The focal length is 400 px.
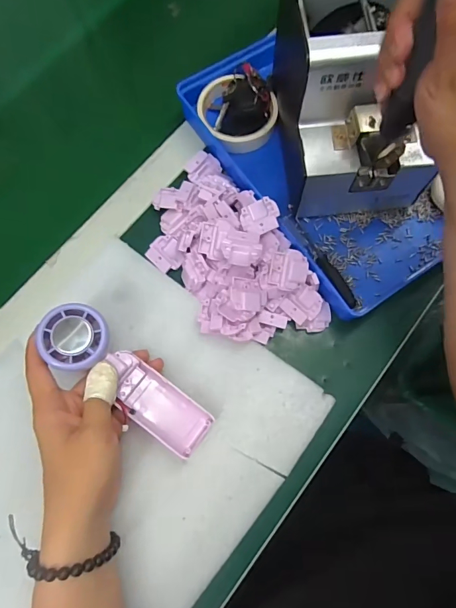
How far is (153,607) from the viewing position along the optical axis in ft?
1.088

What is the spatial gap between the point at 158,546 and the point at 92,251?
0.287m

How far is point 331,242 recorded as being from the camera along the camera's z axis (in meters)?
0.417

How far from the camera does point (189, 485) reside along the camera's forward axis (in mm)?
357

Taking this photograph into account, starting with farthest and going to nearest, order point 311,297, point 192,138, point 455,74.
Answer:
point 192,138, point 311,297, point 455,74

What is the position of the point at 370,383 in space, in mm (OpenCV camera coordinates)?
(135, 76, 381)

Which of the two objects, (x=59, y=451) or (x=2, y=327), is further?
(x=2, y=327)

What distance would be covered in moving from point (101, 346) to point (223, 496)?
0.558 ft

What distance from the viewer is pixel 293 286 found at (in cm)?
37.8

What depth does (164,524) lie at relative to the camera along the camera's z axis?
1.141 feet

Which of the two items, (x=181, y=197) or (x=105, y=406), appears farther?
(x=181, y=197)

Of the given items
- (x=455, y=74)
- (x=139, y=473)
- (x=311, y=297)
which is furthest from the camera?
(x=311, y=297)

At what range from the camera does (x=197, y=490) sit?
356mm

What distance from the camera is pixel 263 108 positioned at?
0.441 metres

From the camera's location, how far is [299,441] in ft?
1.196

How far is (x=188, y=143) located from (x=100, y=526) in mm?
392

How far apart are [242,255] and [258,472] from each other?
198 mm

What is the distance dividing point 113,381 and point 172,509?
0.416 ft

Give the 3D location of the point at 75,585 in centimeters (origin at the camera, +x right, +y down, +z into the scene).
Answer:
(-10.9, 20.1, 28.6)

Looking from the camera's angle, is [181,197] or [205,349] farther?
[181,197]

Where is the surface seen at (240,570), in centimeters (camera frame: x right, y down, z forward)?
(1.0, 22.6, 34.0)

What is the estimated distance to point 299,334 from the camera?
399mm

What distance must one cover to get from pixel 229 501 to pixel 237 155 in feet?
1.171
